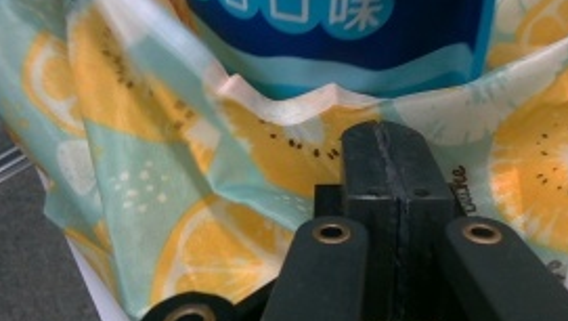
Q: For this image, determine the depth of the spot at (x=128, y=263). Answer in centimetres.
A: Close to 13.6 cm.
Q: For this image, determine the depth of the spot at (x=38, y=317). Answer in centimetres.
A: Close to 94.9 cm.
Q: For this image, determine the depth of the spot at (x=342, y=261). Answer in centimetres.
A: Close to 6.5 cm.
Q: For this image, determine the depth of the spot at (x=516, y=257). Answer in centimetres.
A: Close to 6.2 cm.
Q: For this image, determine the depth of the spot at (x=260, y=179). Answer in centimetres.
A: Close to 13.5 cm.
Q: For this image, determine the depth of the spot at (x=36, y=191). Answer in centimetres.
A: Close to 113.8 cm.
